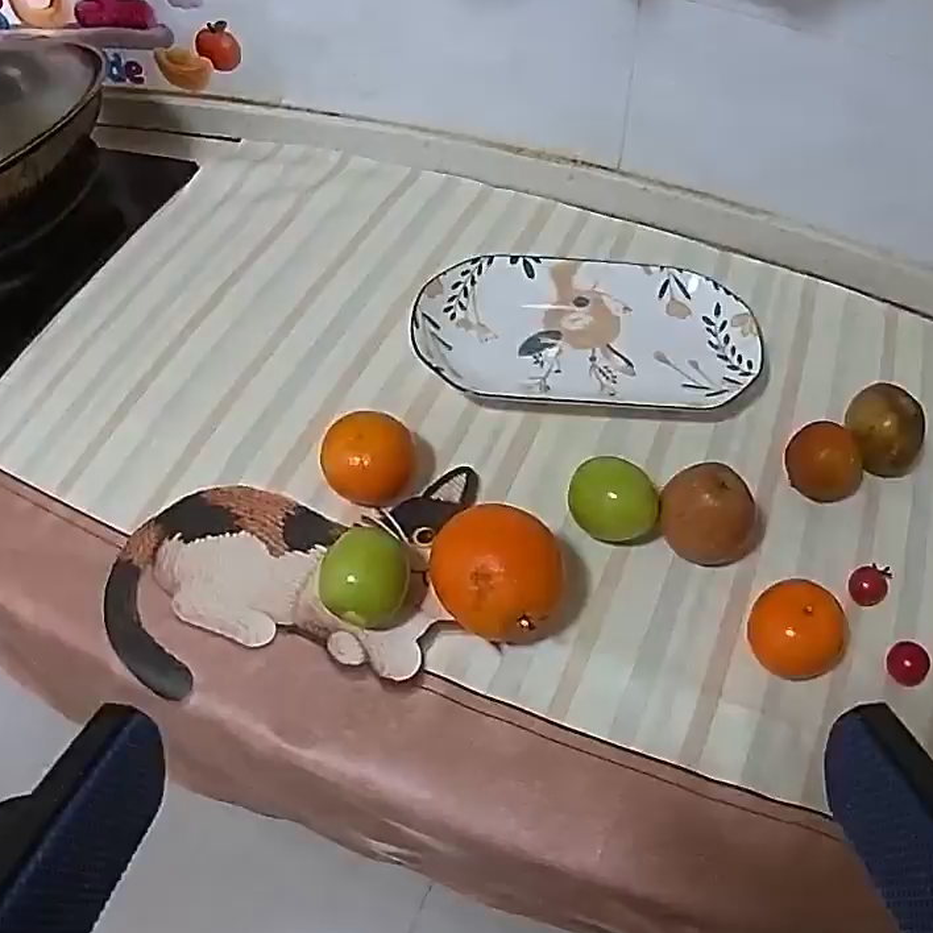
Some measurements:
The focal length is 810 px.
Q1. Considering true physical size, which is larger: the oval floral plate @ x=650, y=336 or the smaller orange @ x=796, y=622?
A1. oval floral plate

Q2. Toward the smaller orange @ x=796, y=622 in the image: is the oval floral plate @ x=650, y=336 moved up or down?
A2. down

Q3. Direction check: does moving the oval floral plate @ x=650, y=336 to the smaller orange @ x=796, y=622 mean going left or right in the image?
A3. right

